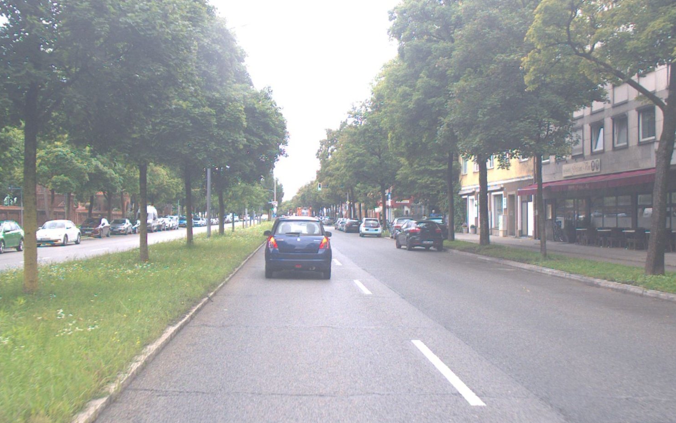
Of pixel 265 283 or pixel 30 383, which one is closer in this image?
pixel 30 383

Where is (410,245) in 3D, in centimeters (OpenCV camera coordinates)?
(353, 157, 3615)

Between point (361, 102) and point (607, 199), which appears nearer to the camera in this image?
point (607, 199)

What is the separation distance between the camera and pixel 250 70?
28287 millimetres

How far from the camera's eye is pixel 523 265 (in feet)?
79.7

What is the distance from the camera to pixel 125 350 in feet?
23.9

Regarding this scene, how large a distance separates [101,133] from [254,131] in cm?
1388

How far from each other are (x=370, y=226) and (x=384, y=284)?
43.4m

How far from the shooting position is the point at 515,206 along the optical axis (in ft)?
154

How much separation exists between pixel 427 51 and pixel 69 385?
27488 mm

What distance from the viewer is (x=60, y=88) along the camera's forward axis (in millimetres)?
11417

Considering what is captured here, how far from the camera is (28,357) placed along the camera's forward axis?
249 inches

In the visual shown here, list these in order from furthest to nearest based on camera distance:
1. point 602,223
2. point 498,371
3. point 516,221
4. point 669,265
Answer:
point 516,221
point 602,223
point 669,265
point 498,371

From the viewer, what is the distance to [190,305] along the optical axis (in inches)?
444

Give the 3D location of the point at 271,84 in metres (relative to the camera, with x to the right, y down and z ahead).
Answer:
(-3.69, -6.67, 40.68)

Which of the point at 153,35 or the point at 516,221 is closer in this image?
the point at 153,35

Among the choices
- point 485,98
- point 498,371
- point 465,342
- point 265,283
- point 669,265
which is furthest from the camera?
point 485,98

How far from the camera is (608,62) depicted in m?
18.6

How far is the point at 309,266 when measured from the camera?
17.5 m

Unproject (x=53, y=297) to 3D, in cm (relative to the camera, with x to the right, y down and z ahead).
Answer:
(-429, 124, 1103)

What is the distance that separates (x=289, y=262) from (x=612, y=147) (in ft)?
70.8

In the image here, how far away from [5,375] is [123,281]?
9432mm

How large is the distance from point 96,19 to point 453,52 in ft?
70.0
